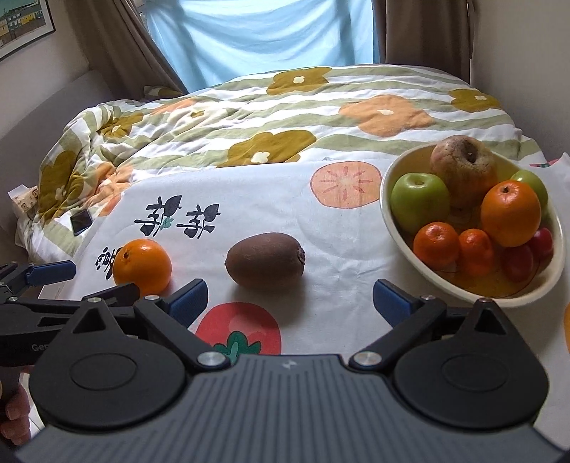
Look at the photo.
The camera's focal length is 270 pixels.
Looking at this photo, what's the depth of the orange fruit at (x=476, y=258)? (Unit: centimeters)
16.2 centimetres.
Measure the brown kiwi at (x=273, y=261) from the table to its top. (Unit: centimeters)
3.4 centimetres.
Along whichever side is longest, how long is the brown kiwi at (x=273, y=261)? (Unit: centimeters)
6.6 centimetres.
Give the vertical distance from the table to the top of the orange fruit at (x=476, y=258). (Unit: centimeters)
4.0 centimetres.
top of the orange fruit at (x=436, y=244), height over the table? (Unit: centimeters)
4.9 centimetres.
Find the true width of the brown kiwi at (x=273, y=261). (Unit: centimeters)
4.6 centimetres.
